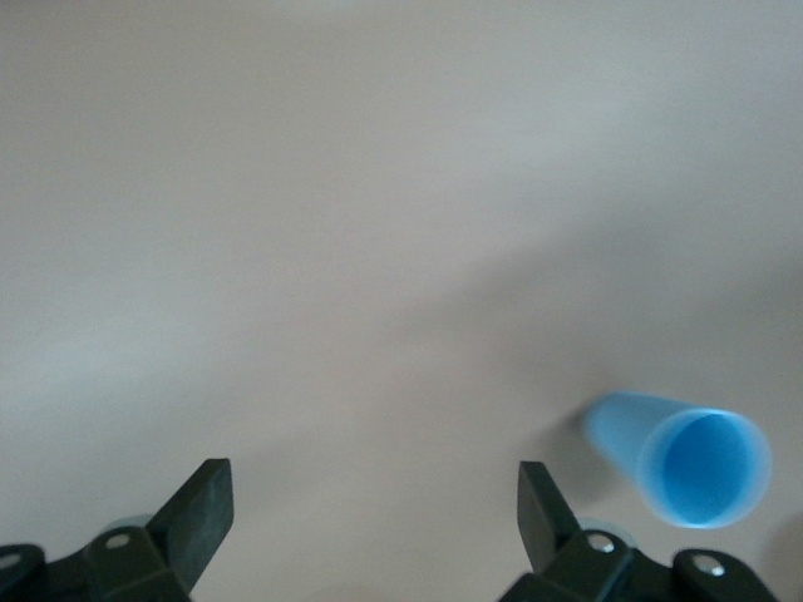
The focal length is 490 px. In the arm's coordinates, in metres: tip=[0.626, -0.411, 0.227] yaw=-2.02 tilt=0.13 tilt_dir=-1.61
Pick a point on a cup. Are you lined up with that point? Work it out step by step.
Cup: pixel (698, 463)
Going straight down, the gripper lands at: (359, 374)
Gap right in the picture ~ 0.235 m
Gap up in the picture ~ -0.059 m
Picture right, in the arm's axes = (cos(yaw), sin(yaw)) = (cos(-2.02), sin(-2.02)) = (-0.434, -0.901)
Picture up, in the arm's axes = (-sin(yaw), cos(yaw)) = (0.901, -0.434)
Move = gap right * picture right + gap up * picture up = 0.235 * (-0.434, -0.901) + (-0.059) * (0.901, -0.434) = (-0.155, -0.186) m
Goal = tip + move = (0.626, -0.411) + (-0.155, -0.186) = (0.471, -0.597) m
Length of the move = sqrt((-0.155)**2 + (-0.186)**2) = 0.242 m
Lined up (within 0.02 m)? 0.242 >= 0.02, so no
